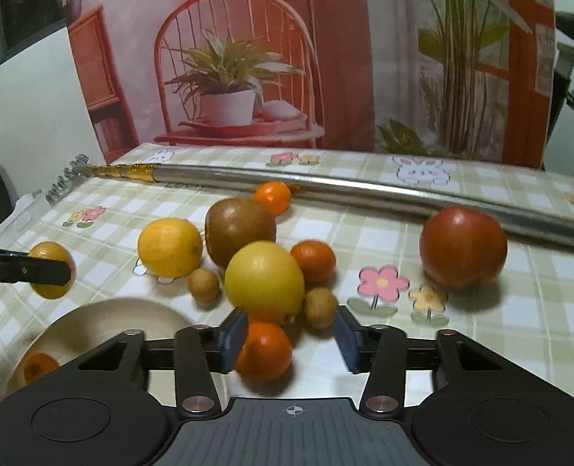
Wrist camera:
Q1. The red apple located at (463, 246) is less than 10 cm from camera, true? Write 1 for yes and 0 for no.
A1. 0

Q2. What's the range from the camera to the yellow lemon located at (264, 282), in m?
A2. The yellow lemon located at (264, 282) sits about 0.202 m away.

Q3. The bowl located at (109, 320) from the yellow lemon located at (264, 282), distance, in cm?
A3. Around 14.3 cm.

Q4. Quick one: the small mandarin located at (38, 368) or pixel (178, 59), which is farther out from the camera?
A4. Pixel (178, 59) is further.

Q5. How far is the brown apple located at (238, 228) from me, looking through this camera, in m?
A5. 0.243 m, roughly.

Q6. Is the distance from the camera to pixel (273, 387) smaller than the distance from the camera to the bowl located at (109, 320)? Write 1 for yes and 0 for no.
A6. 1

